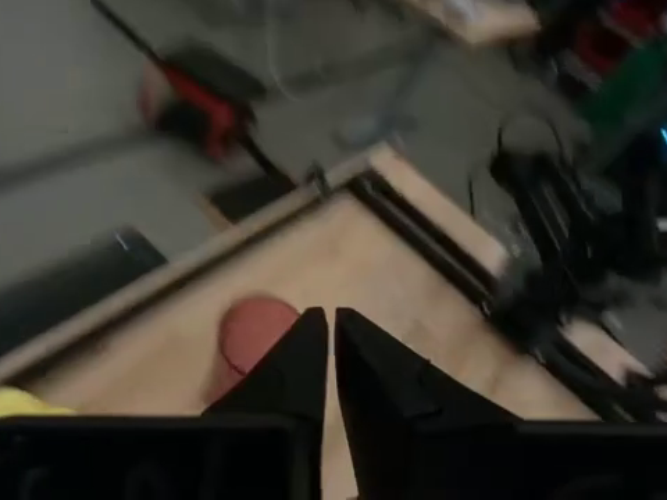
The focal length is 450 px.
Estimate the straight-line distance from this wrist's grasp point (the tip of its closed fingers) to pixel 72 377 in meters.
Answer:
0.454

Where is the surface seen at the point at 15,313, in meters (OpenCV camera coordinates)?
(-0.364, 0.072, 0.481)

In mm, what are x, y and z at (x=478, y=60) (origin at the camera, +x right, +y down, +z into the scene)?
(1136, -1499, 3661)

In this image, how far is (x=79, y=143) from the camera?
1.792 metres

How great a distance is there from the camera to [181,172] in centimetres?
191.8

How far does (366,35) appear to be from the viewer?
319.3 centimetres

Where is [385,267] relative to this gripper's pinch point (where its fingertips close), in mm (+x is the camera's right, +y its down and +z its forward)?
(81, 8, 621)

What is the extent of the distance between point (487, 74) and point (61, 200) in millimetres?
3164

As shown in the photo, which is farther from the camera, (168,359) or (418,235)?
(418,235)

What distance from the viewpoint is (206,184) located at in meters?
1.935

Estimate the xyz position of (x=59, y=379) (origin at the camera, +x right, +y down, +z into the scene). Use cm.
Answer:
(-28.8, 13.6, 44.4)

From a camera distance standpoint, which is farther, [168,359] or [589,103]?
[589,103]

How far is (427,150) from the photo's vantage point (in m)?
2.597

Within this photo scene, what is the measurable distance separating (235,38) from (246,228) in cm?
228.0

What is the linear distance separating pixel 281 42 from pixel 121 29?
0.912 metres

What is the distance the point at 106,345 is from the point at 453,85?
3.215 meters

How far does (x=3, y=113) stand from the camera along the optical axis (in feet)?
5.686

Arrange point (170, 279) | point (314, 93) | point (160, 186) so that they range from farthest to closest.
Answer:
point (314, 93)
point (160, 186)
point (170, 279)

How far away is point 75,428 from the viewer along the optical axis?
0.033 m

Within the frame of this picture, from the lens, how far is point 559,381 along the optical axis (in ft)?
2.412

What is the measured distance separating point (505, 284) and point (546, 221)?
0.118 metres

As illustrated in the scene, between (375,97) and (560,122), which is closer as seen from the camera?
(375,97)

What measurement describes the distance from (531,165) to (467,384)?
0.380 m

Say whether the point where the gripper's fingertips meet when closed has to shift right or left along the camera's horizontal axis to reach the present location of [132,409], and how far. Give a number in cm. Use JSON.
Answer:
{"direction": "left", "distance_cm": 21.4}

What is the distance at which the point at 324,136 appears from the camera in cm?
231.4

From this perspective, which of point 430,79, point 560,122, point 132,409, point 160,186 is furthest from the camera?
point 560,122

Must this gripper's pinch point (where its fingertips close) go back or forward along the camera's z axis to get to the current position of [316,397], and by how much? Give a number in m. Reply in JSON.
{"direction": "back", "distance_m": 0.045}
